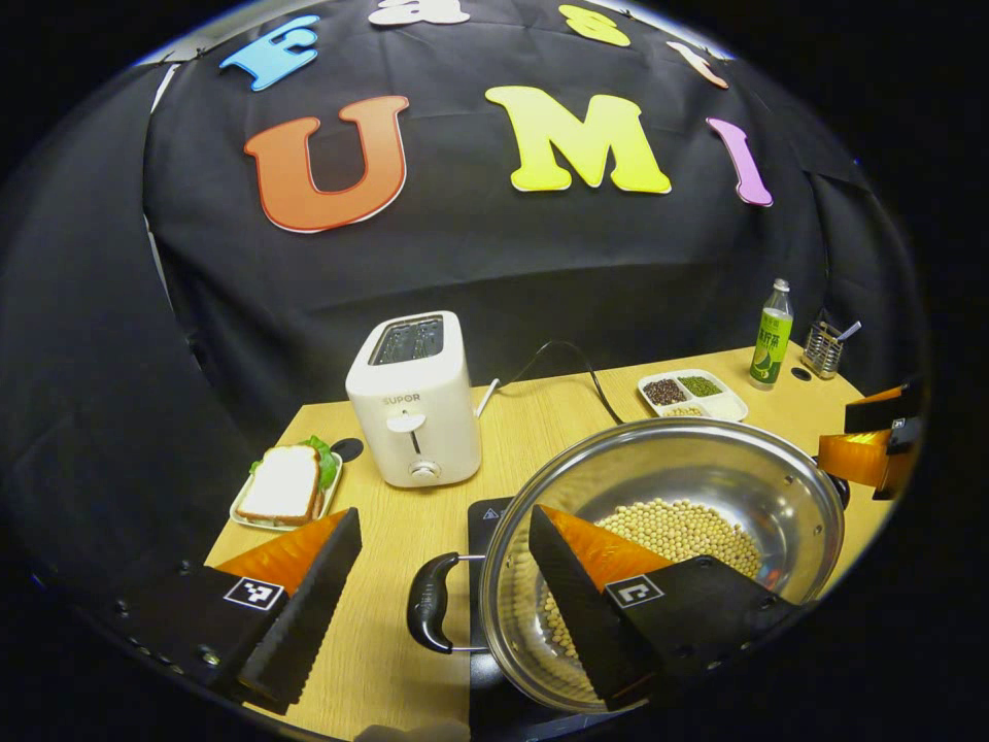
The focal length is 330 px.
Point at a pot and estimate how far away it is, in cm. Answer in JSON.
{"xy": [721, 465], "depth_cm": 20.6}
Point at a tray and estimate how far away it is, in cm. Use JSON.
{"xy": [721, 405], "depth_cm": 36.3}
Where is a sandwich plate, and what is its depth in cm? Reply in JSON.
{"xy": [259, 524], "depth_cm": 29.4}
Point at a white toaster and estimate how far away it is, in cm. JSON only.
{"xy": [409, 390], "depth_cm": 28.9}
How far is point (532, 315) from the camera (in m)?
0.57
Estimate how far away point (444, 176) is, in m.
0.44
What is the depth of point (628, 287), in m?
0.54
